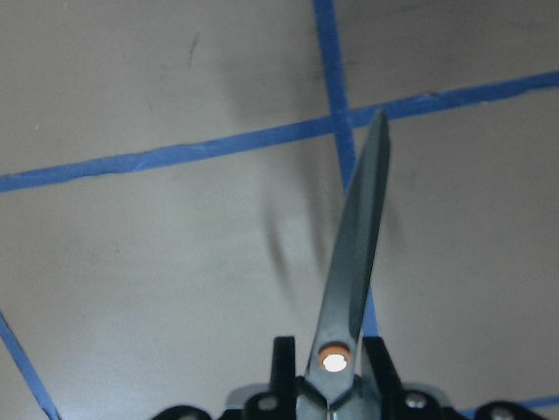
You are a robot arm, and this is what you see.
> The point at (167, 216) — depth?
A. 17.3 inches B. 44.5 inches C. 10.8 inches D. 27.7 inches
C
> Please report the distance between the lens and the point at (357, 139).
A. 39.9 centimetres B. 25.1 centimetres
B
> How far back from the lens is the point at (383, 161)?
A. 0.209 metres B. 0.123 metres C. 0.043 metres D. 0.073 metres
B
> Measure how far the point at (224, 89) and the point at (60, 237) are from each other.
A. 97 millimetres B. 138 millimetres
B
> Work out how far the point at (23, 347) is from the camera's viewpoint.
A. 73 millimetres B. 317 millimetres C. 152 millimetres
B
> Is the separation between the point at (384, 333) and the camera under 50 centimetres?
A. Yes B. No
A
